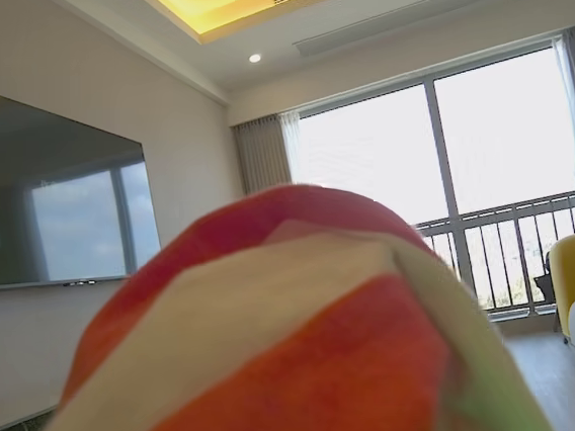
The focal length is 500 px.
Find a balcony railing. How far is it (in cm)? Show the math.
Pixel: (491, 243)
Edge pixels: (498, 207), (520, 313)
Span in pixels = √((520 - 498)² + (313 - 207)²) = 108 px
Actual span ≈ 70.9 cm
Depth = focal length · actual span / span in pixels = 500 · 70.9 / 108 = 328.2 cm
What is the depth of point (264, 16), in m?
2.939
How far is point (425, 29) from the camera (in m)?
3.269
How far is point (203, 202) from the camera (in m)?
3.176
